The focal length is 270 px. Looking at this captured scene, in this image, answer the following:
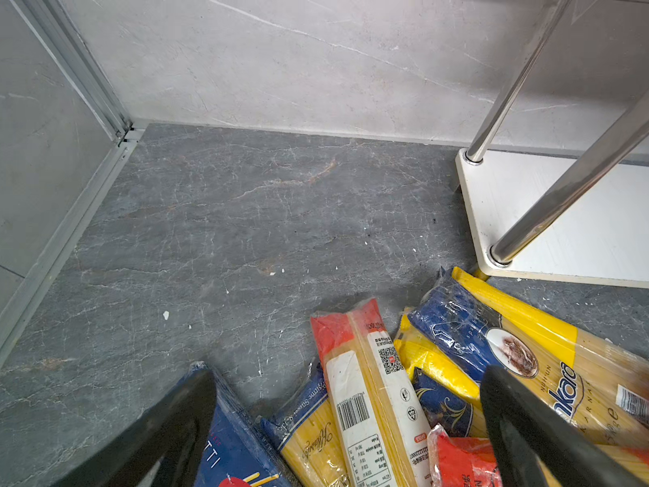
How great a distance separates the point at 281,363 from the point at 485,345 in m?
0.222

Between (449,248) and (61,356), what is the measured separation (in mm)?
489

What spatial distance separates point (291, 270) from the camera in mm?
379

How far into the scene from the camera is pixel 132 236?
0.406m

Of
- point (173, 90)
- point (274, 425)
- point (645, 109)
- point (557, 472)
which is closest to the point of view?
point (557, 472)

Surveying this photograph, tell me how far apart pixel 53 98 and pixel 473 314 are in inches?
25.77

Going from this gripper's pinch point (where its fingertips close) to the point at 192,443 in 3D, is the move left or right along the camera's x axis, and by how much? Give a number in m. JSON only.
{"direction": "left", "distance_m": 0.048}

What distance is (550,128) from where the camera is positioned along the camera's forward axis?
1.608ft

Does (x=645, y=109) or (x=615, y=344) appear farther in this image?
(x=615, y=344)

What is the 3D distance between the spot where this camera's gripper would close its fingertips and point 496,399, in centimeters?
4.8

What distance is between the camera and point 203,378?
96 millimetres

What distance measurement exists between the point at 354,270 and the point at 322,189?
0.472 ft

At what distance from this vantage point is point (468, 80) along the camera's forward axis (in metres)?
0.435

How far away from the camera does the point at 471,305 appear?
297 millimetres

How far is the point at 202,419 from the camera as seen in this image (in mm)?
95

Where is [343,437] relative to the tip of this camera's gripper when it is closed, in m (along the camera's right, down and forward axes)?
(0.010, 0.114, 0.153)

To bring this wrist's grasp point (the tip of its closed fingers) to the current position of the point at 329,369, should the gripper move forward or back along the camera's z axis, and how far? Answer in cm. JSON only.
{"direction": "forward", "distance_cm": 18.6}

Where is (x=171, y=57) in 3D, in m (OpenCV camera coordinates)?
(-0.243, -0.281, 0.450)

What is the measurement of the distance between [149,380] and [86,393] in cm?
5.9

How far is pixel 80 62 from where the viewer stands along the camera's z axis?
449 millimetres

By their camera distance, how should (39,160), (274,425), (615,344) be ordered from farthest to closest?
1. (39,160)
2. (615,344)
3. (274,425)

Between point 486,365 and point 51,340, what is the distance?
0.473m

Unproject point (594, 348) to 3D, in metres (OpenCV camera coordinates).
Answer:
(0.315, 0.114, 0.293)

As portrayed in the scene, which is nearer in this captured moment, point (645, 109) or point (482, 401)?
point (482, 401)

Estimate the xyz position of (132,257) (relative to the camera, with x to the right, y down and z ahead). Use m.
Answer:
(-0.253, 0.016, 0.390)

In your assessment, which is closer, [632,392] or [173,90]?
[632,392]

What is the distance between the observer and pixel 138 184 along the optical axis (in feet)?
1.479
